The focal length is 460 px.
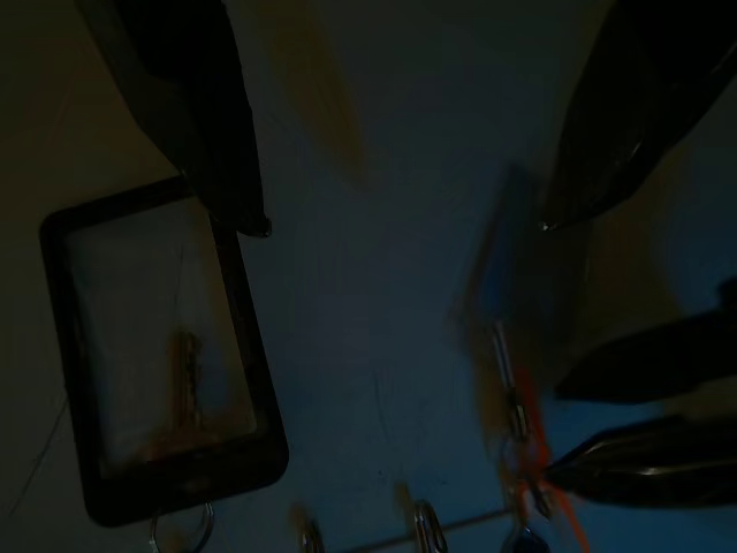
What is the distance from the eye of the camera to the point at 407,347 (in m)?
0.173

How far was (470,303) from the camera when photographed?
0.582ft

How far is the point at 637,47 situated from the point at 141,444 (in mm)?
181

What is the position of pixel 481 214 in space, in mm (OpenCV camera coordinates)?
(45, -28, 184)

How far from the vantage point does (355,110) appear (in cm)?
18.5

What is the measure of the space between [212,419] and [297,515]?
0.046 meters

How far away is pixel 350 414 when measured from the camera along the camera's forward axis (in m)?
0.168

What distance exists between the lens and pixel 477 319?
0.176 meters

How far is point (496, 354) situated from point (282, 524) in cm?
9.9

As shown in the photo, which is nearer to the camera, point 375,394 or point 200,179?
point 200,179

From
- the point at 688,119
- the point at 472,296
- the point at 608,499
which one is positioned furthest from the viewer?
the point at 472,296

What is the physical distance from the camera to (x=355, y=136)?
184 millimetres

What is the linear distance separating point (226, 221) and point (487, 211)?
0.125 meters

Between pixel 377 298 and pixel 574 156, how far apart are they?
0.319ft

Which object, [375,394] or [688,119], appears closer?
[688,119]

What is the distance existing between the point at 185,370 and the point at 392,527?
3.70 inches

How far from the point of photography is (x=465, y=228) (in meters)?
0.182

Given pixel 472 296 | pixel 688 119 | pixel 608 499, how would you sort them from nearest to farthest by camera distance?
pixel 688 119 → pixel 608 499 → pixel 472 296

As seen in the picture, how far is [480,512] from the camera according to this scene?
0.539ft

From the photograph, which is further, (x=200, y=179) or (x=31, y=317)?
(x=31, y=317)

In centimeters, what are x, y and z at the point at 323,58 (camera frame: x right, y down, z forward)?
(-1.9, -9.2, 18.6)

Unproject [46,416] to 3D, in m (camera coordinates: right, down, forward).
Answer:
(-0.117, 0.048, 0.163)

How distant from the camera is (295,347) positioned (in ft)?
0.561
